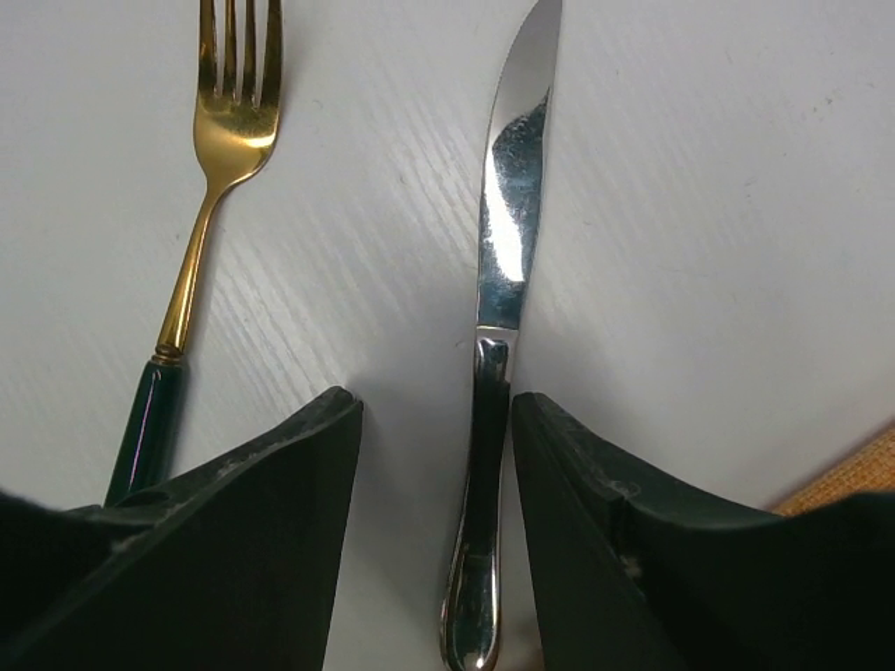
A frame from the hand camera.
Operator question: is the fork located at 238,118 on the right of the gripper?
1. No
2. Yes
1

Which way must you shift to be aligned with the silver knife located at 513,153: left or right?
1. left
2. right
2

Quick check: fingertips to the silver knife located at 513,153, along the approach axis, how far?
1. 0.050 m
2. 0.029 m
1

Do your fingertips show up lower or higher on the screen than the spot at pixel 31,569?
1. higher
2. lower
1

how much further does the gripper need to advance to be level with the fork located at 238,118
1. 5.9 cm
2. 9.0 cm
1

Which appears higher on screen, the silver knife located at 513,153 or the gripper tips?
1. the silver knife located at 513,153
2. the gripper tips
1

